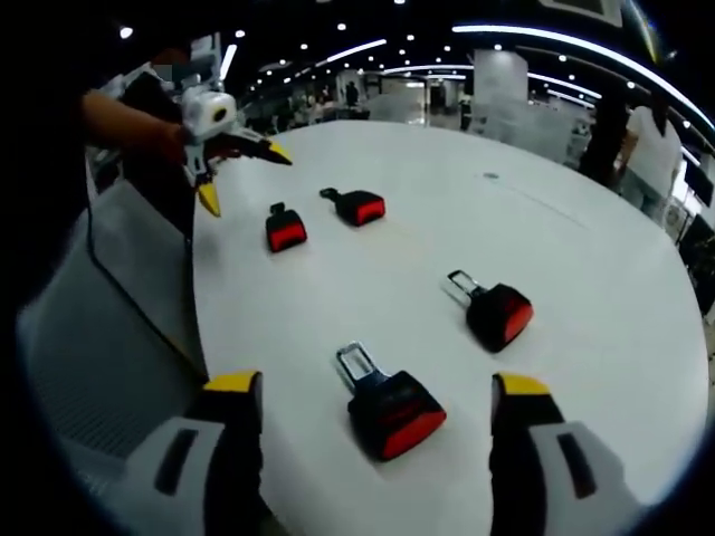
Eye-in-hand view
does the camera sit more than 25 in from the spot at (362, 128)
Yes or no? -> yes
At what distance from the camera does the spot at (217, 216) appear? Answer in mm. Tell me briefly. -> The spot at (217, 216) sits 247 mm from the camera.
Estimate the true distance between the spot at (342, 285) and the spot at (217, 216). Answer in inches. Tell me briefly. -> The estimated distance from the spot at (217, 216) to the spot at (342, 285) is 7.2 in.
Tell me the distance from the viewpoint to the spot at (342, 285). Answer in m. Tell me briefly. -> In camera coordinates, the spot at (342, 285) has a depth of 0.238 m.
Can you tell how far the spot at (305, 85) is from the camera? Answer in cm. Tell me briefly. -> The depth of the spot at (305, 85) is 420.5 cm.
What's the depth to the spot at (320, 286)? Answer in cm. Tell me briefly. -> The camera is separated from the spot at (320, 286) by 23.9 cm.
